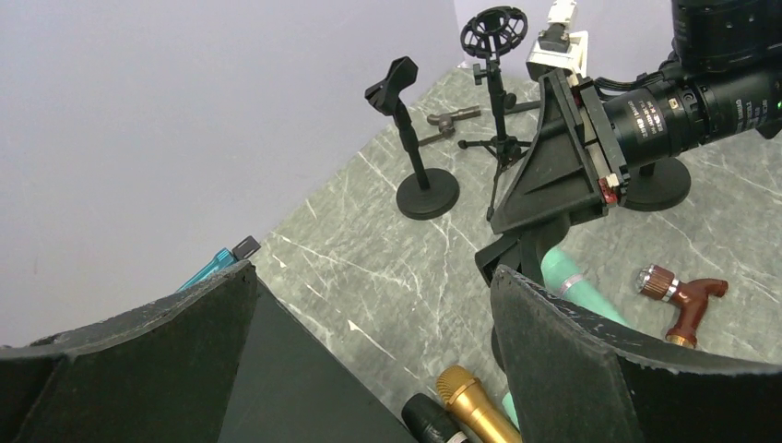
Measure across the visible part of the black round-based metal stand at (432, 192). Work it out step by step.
Physical size ≈ 10.7 cm
Endpoints: (397, 205), (457, 184)
Size in the image = √((457 − 397)² + (205 − 184)²) = 64 px
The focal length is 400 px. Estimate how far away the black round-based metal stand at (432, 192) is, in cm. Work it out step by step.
Depth = focal length × physical size / size in the image = 400 × 10.7 / 64 = 66.9 cm
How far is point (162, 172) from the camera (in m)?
0.596
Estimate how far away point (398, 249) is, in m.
0.636
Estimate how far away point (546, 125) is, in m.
0.282
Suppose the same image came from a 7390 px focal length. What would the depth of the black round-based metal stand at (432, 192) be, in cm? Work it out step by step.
Depth = focal length × physical size / size in the image = 7390 × 10.7 / 64 = 1235.5 cm
